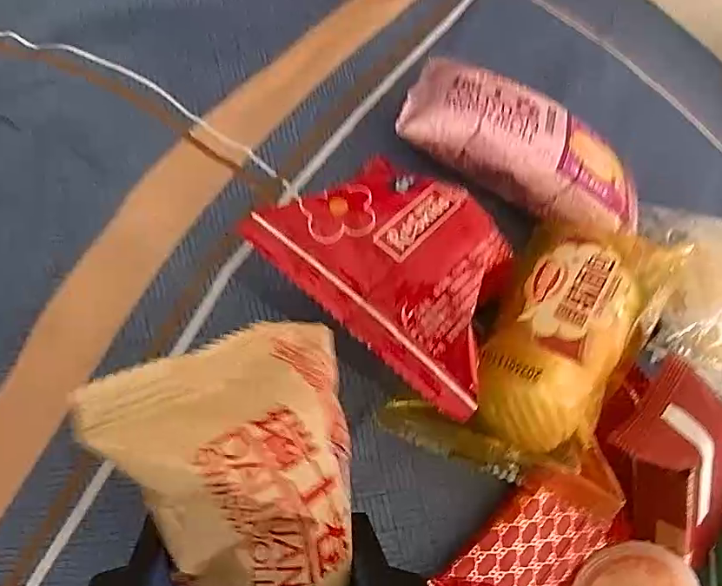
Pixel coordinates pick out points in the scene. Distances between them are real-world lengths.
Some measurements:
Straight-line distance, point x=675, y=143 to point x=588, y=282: 18.4 cm.
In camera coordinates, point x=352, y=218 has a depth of 14.0 cm.
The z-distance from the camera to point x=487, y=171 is 18.6 cm.
